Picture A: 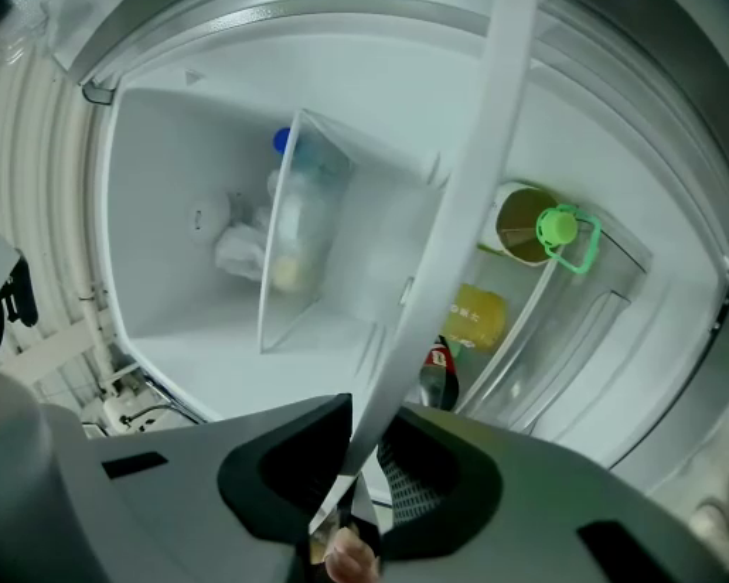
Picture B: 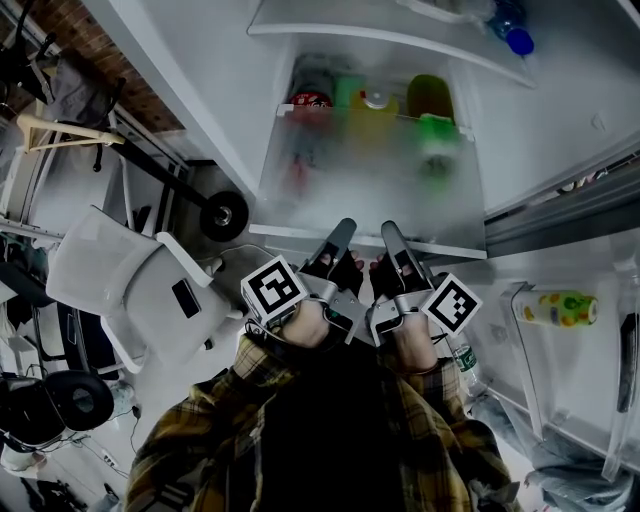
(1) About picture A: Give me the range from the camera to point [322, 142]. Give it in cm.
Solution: 31.8 centimeters.
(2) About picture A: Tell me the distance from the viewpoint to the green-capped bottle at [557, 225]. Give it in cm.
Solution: 15.3 centimeters.
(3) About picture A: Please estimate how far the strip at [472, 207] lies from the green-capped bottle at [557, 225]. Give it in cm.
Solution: 18.5 centimeters.
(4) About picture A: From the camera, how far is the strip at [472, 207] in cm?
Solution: 5.0 centimeters.
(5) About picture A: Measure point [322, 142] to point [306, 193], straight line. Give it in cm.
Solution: 9.3 centimeters.
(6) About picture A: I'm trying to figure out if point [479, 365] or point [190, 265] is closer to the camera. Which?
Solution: Point [479, 365].
